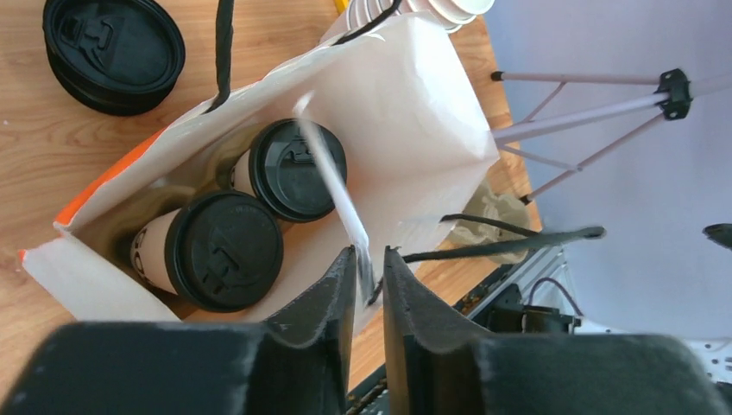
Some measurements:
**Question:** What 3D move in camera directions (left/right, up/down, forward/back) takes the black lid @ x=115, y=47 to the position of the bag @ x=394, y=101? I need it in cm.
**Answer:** right 22.1 cm, down 5.1 cm, back 2.5 cm

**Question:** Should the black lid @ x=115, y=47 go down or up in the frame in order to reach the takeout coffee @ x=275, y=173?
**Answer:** down

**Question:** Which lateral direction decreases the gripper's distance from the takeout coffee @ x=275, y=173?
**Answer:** left

